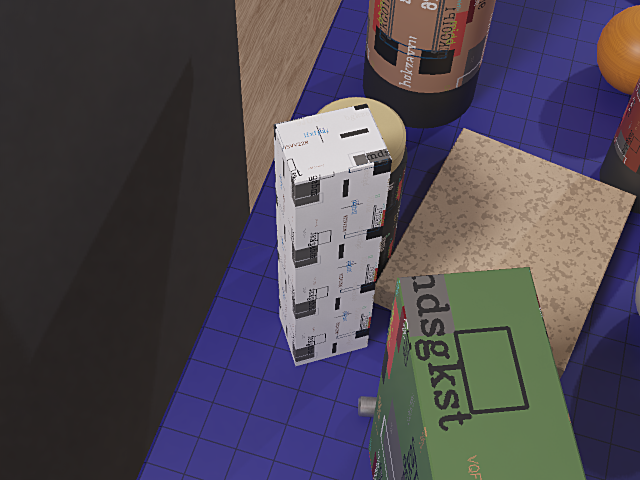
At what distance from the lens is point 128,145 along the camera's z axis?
0.895 m

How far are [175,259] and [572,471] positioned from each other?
81.6cm

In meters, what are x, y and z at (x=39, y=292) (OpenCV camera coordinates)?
(-0.231, 0.043, 0.788)

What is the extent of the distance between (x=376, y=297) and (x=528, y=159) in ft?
0.508

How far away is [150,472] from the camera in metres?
0.577

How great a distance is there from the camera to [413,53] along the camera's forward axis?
0.665 metres

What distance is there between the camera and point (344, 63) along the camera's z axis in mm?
764

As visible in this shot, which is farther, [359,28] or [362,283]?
[359,28]

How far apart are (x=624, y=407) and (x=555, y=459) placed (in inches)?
10.01

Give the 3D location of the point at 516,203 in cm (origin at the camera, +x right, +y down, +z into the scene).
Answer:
(13.6, -2.5, 66.4)

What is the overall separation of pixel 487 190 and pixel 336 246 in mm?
196

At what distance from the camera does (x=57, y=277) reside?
2.677ft

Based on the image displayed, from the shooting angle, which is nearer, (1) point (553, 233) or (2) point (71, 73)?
(1) point (553, 233)

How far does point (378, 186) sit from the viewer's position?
0.476 m

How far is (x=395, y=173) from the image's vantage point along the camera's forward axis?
22.29 inches

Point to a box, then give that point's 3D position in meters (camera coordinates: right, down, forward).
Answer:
(515, 227), at (0.133, -0.009, 0.653)

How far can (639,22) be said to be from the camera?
2.321 feet

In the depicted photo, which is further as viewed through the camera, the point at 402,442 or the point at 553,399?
the point at 402,442
